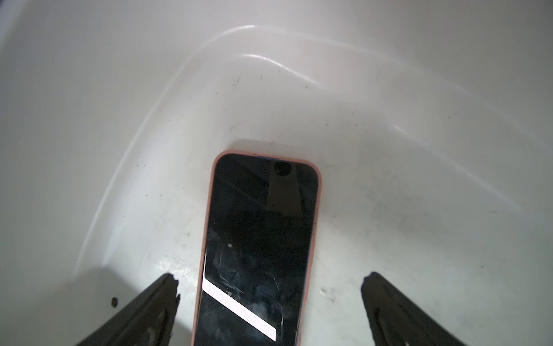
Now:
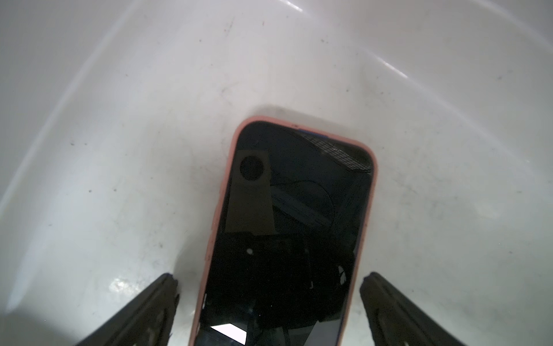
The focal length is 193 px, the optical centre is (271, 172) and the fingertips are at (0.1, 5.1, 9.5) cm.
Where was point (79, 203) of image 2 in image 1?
[140, 203]
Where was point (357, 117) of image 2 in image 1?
[334, 145]
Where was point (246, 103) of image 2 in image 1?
[247, 137]
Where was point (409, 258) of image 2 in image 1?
[379, 262]
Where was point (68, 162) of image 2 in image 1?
[135, 177]
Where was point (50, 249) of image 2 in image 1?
[124, 231]
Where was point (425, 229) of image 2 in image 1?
[394, 238]
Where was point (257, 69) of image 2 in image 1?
[256, 112]
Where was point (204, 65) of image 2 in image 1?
[219, 110]
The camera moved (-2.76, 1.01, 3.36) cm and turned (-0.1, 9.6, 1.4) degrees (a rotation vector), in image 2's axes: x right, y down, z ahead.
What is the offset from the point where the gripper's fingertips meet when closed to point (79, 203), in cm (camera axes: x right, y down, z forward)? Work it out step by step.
In image 1: (140, 203)
Lens distortion: small
With the camera's turn undone = (140, 203) rotated by (0.1, -9.6, -1.4) degrees = (87, 211)
Disparity in x = 87 - 79 = 8 px, too small to triangulate
Depth by eye ~ 9.4 cm
Right of the camera = (x - centre x) * depth / focal length = (79 - 271) * 9.4 / 193 = -9.4 cm
Down from the camera = (y - centre y) * depth / focal length = (203 - 172) * 9.4 / 193 = 1.5 cm
Offset = (right, down, depth) - fingertips = (-9.4, 1.5, 9.4) - (0.1, 5.1, 9.5) = (-9.5, -3.6, -0.1) cm
If I closed now, would that point be between the fingertips? no
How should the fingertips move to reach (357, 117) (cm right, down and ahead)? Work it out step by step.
In image 1: (334, 145)
Lens distortion: small
With the camera's turn undone = (334, 145) rotated by (0.1, -9.6, -1.4) degrees = (299, 145)
Disparity in x = 299 - 357 = -58 px
Pixels from centre = 299 - 271 = 28 px
Depth = (focal length * move right - pixels from centre * move ahead) / disparity = (193 * (-2.76) - 28 * 3.36) / (-58) = (-532.68 - 94.08) / (-58) = -626.76 / (-58) = 10.8 cm
Right of the camera ~ 4.8 cm
Down from the camera ~ -2.9 cm
Offset = (right, down, depth) - fingertips = (4.8, -2.9, 10.8) - (0.1, 5.1, 9.5) = (4.7, -8.0, 1.3) cm
If I closed now, would that point be between the fingertips? no
